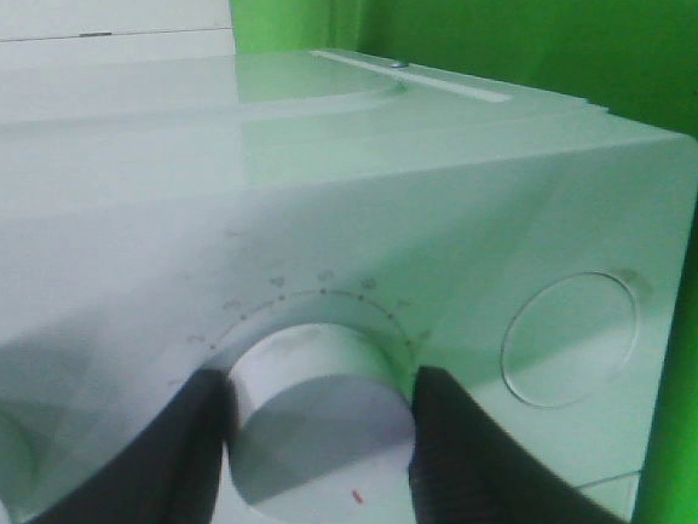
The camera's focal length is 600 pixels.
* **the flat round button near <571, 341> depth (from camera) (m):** 0.132
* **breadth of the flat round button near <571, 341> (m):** 0.033
